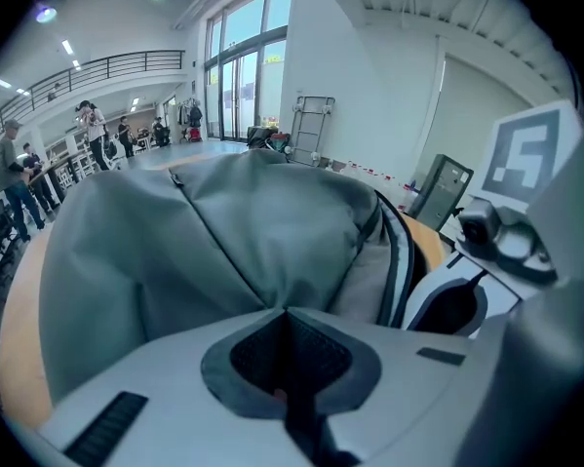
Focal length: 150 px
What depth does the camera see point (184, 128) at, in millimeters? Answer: 3727
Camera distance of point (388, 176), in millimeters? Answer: 1822
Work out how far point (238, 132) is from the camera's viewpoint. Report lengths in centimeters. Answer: 345.4
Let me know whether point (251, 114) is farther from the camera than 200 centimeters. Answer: Yes
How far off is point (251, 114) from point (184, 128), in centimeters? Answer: 288.2
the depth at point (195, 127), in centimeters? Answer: 372.2
